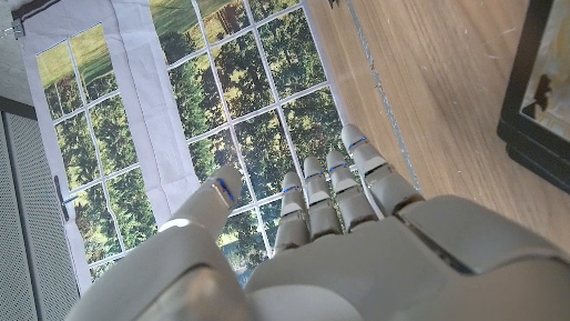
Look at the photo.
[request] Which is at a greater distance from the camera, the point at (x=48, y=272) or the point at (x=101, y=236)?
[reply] The point at (x=48, y=272)
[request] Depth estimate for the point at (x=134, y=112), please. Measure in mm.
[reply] 720 mm
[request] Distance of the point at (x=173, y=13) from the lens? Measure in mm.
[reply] 726 mm
